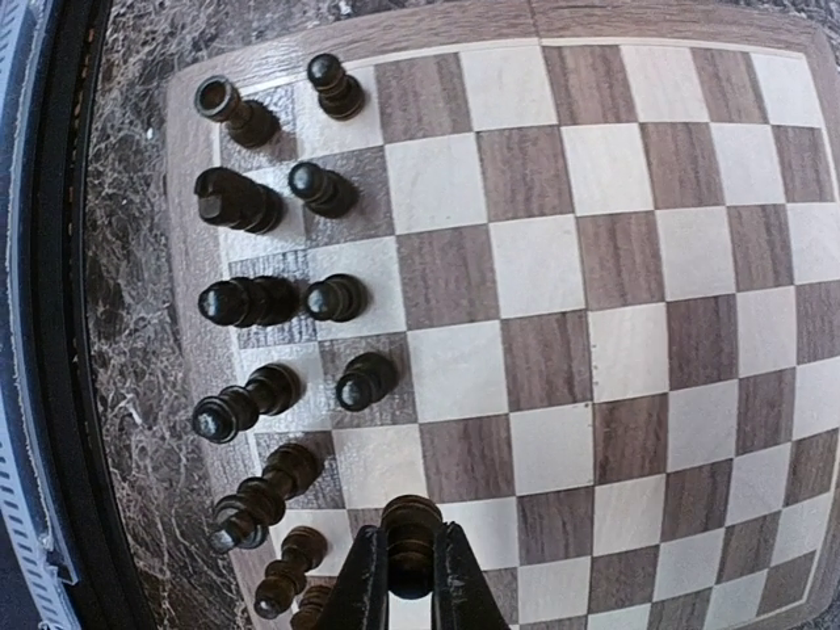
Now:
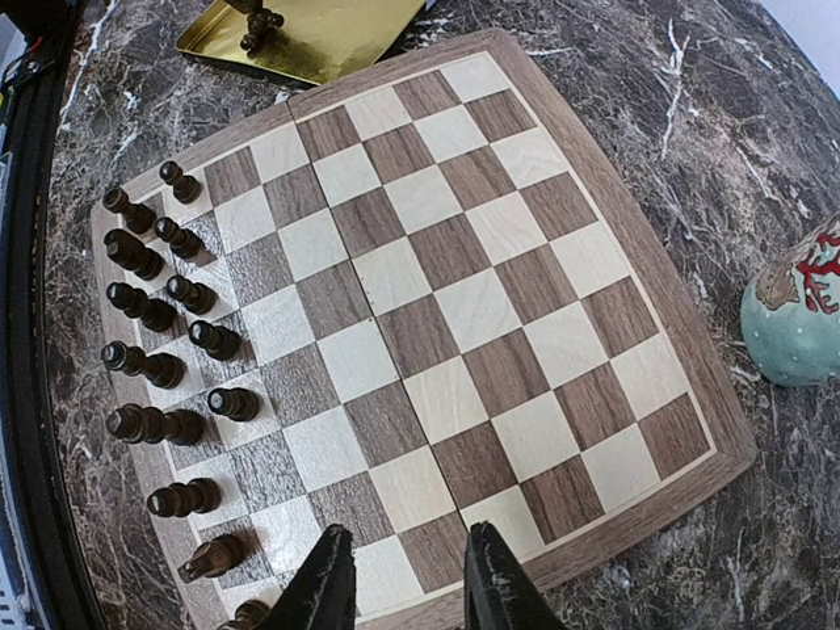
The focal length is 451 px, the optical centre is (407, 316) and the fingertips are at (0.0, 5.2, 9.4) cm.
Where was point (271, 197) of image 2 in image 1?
[486, 159]
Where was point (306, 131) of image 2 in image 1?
[557, 66]
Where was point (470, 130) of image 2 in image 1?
[770, 172]
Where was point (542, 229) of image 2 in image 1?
[798, 348]
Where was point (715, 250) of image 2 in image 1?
out of view
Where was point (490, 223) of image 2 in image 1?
[756, 323]
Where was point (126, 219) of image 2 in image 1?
[233, 130]
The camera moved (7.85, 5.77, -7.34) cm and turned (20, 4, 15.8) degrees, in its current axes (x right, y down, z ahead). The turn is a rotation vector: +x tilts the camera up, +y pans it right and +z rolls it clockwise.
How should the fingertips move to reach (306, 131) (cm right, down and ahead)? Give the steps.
In image 1: (557, 66)
Lens distortion: too large to triangulate
Depth ~ 23.0 cm
Right of the camera ~ -5.6 cm
Down from the camera ~ -10.1 cm
From the fingertips = (right, down, depth) - fingertips = (-5.6, -10.1, 23.0) - (0.0, 5.2, 9.4) = (-5.6, -15.3, 13.6) cm
Between the fingers? no
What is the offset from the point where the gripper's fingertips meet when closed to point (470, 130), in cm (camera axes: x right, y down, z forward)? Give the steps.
In image 1: (770, 172)
Lens distortion: too large to triangulate
Depth ~ 22.1 cm
Right of the camera ~ 3.3 cm
Down from the camera ~ -9.7 cm
From the fingertips = (right, down, depth) - fingertips = (3.3, -9.7, 22.1) - (0.0, 5.2, 9.4) = (3.3, -14.9, 12.7) cm
Between the fingers? no
